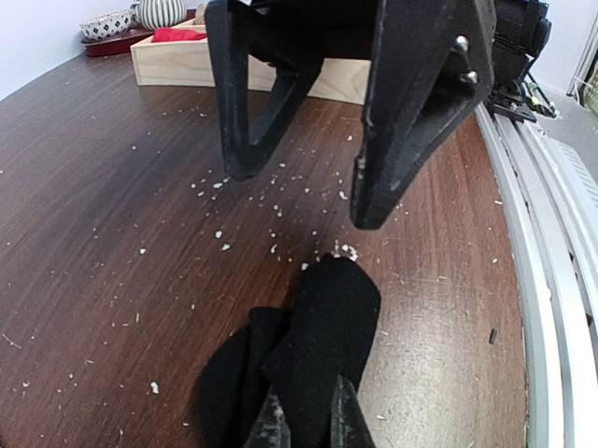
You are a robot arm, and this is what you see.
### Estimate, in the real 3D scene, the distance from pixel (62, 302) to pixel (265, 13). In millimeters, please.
167 millimeters.

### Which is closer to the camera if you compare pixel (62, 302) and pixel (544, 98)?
Pixel (62, 302).

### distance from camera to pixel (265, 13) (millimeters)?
112 millimeters.

